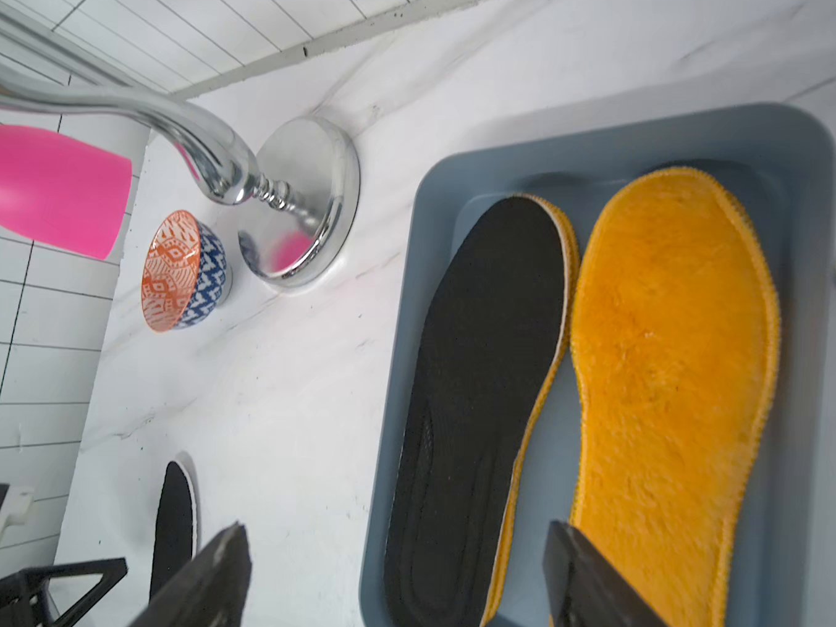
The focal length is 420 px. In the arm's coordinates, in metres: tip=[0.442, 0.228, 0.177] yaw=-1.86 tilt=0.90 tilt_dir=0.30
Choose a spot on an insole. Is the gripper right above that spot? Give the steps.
Insole: at (495, 326)
Spot straight below the gripper: (572, 480)
Offset right in the picture: about -0.026 m
Offset up in the picture: about 0.077 m
Picture right, in the arm's axes = (cos(yaw), sin(yaw)) = (cos(-1.86), sin(-1.86)) = (-0.285, -0.958)
Picture up, in the arm's axes = (-sin(yaw), cos(yaw)) = (0.958, -0.285)
Move = offset right * picture right + offset up * picture up = -0.026 * (-0.285, -0.958) + 0.077 * (0.958, -0.285) = (0.081, 0.003) m
Goal = tip + move = (0.442, 0.228) + (0.081, 0.003) = (0.523, 0.231) m
Length of the move = sqrt(0.081^2 + 0.003^2) = 0.081 m
Lined up (within 0.02 m)? 0.081 >= 0.02, so no
